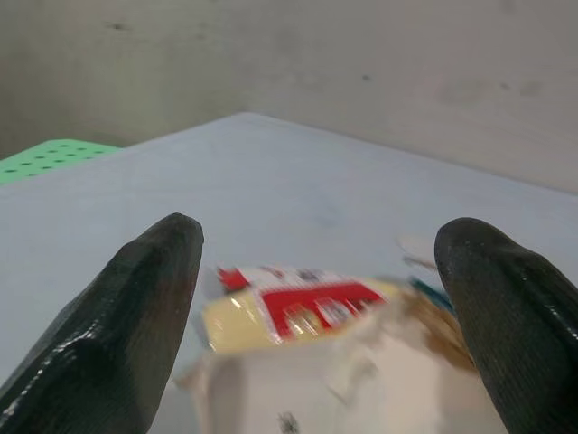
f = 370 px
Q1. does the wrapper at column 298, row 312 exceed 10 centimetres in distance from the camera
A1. Yes

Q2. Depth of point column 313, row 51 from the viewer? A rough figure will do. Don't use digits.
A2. Eighty-one centimetres

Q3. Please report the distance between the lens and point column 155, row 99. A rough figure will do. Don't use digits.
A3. Eighty-seven centimetres

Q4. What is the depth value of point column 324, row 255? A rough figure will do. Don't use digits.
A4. Thirty-three centimetres

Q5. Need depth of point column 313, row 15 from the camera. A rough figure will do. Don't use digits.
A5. Eighty centimetres

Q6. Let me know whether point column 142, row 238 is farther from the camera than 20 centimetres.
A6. No

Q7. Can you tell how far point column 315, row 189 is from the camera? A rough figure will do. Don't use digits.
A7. Forty-six centimetres

